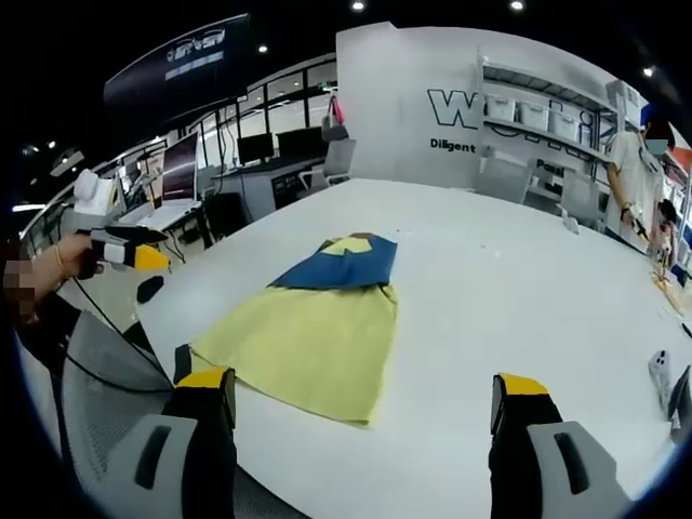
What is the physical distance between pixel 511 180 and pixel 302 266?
1847 millimetres

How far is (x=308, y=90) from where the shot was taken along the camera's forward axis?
2.854 meters

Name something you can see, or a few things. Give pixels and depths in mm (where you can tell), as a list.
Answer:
- phone (659,369)
- dress (314,338): 306 mm

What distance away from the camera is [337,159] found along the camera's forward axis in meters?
2.127

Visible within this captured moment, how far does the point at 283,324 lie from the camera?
32.9cm

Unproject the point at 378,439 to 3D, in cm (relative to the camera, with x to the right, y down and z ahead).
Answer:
(2.1, 17.4, 18.8)

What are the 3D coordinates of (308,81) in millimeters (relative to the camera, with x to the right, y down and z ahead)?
(-832, -3161, 2761)

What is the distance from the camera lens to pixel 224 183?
7.261 ft

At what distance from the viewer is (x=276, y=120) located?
3.364 m

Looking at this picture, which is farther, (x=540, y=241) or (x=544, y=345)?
(x=540, y=241)

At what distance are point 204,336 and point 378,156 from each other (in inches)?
107.82

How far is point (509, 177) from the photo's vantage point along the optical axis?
4.785 ft

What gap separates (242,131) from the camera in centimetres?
374.1

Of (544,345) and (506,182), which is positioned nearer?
(544,345)

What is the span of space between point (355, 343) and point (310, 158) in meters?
2.650

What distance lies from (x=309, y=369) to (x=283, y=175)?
2.257 metres

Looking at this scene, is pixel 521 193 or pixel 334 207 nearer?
pixel 334 207

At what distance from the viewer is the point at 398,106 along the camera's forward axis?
6.974 ft
